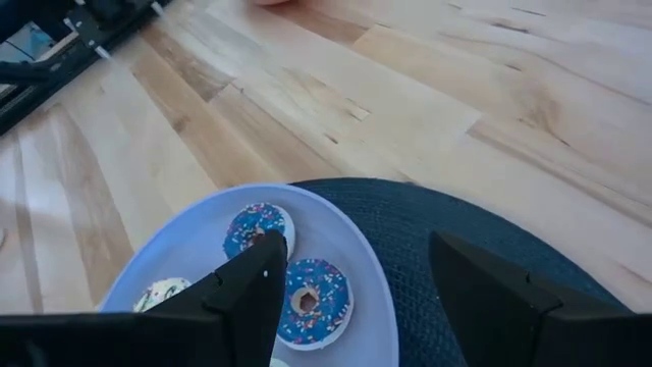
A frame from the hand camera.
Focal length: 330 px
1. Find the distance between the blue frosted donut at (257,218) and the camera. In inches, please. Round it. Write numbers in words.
Eight inches
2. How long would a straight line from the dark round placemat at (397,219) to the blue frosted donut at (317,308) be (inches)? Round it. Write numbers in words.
Three inches
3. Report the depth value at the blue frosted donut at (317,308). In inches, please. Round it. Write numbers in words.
Seven inches
